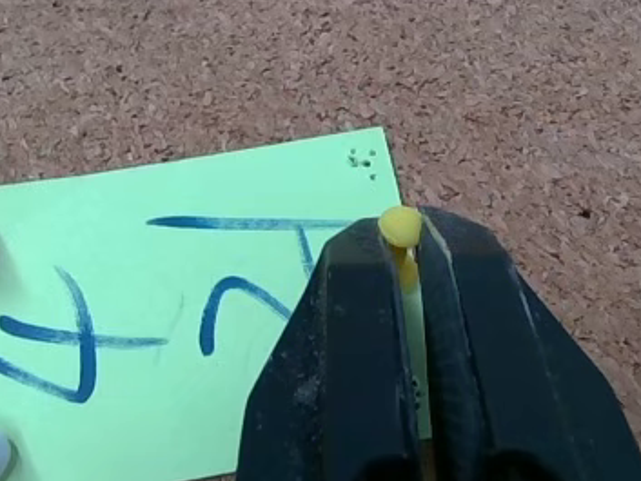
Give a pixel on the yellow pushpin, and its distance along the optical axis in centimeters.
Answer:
(400, 224), 9.8 centimeters

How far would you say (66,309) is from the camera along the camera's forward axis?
113 mm

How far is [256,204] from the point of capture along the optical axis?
0.396ft

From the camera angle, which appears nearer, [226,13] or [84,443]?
[84,443]

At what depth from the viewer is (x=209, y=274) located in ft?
0.379

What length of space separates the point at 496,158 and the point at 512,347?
0.062 meters

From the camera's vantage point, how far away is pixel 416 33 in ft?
0.451

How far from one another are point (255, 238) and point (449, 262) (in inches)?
1.80

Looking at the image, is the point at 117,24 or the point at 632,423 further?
the point at 117,24

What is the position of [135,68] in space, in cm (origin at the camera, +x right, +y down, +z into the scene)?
(-3.6, -3.3, 13.5)

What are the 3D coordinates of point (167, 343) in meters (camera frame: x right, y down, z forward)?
(-0.023, 0.015, 0.111)

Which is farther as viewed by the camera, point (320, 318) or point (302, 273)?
point (302, 273)

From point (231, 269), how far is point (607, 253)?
6.1cm

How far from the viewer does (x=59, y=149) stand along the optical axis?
127 millimetres

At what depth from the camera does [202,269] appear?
0.116 m

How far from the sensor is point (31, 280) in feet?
0.380

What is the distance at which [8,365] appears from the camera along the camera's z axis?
110mm
